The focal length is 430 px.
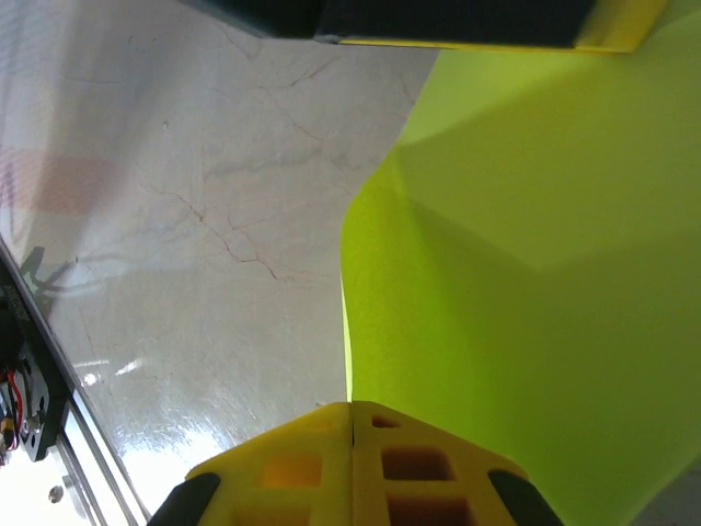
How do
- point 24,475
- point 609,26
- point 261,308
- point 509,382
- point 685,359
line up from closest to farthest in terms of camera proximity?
point 609,26 < point 685,359 < point 509,382 < point 261,308 < point 24,475

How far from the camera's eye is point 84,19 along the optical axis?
25.6 centimetres

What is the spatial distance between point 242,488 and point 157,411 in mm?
176

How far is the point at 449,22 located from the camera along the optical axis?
0.187 feet

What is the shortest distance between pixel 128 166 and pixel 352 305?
0.16m

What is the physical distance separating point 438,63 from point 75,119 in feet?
0.82

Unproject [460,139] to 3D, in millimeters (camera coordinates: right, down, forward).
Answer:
(30, -33, 113)

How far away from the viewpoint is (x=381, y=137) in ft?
0.42

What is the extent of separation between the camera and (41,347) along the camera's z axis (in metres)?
0.30

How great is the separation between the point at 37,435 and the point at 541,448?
1.082ft

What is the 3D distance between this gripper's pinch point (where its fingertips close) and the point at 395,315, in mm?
40

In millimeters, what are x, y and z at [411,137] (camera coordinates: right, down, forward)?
(19, -36, 122)

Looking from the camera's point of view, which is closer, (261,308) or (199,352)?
(261,308)

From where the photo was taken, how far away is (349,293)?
13.5 cm

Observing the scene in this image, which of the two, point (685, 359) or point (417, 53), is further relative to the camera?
point (417, 53)

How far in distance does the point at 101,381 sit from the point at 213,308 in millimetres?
122

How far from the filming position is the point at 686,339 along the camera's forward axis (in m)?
0.08

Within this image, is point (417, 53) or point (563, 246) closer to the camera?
point (563, 246)

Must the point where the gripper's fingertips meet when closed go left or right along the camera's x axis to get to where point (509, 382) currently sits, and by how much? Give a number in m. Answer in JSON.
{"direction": "right", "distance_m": 0.039}

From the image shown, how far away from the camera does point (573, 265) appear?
97mm

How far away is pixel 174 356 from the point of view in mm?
200

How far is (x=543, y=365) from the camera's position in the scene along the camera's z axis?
10.1cm

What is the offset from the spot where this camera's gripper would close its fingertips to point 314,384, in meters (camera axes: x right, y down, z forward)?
(-0.012, 0.006, 0.054)

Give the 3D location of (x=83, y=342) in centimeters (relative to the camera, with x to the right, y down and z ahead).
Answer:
(-16.3, 4.8, 26.5)

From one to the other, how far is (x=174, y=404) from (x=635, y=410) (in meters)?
0.18

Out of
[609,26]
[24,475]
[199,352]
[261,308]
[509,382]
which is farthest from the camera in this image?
[24,475]

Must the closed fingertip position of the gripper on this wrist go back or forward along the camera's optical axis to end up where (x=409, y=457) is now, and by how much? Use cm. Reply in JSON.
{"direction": "back", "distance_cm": 2.1}
